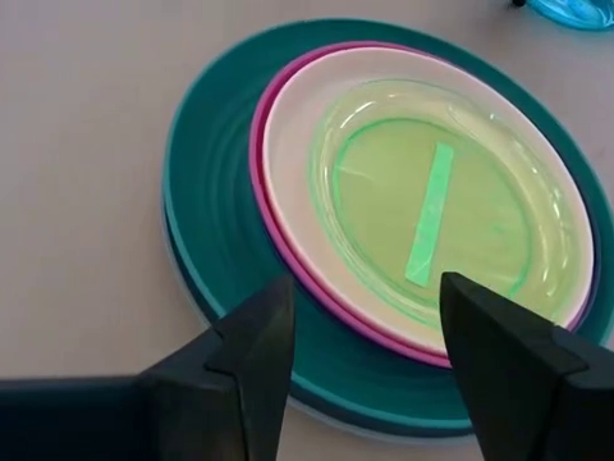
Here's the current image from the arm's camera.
Distance between the spot at pixel (599, 236) and the small green plate @ (440, 204) please
Answer:
0.093 metres
what is distance of the spot at pixel (45, 231) to the camera
Answer:
0.203 metres
I'd like to know which is nearer the camera: the spot at pixel (395, 282) or the small green plate @ (440, 204).
Answer:
the spot at pixel (395, 282)
Checking: how far is the spot at pixel (375, 293) from my camera right now?
Answer:
0.171 metres
